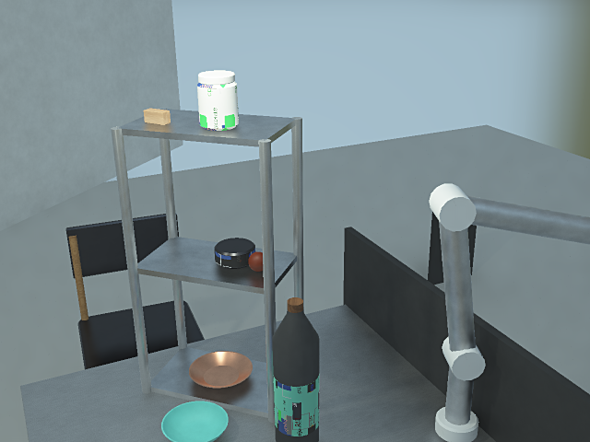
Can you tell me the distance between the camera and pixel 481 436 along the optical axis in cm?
135.6

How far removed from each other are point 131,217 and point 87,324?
1.450 meters

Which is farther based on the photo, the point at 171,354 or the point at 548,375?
the point at 171,354

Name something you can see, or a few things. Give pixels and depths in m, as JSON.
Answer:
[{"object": "bottle", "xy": [296, 377], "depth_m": 1.252}, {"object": "block", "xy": [157, 116], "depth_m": 1.291}, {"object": "plate", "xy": [220, 369], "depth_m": 1.550}, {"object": "can", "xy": [233, 252], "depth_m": 1.367}]

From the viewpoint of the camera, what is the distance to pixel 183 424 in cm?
139.2

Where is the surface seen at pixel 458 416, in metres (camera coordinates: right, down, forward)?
(0.319, 0.383, 1.329)

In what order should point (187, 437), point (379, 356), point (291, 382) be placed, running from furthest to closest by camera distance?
point (379, 356) → point (187, 437) → point (291, 382)

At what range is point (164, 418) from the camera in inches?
53.94

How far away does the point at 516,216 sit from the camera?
1.183 m

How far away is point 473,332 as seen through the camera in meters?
1.266

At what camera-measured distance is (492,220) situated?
117.8 centimetres

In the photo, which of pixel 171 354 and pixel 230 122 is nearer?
pixel 230 122

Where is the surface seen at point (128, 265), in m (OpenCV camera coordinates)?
(-0.339, 0.091, 1.378)

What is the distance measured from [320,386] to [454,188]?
58.5cm

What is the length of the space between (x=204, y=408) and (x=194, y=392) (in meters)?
0.072

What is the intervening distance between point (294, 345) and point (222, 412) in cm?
27.5

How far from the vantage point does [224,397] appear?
1.462 m

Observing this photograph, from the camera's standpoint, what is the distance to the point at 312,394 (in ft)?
4.200
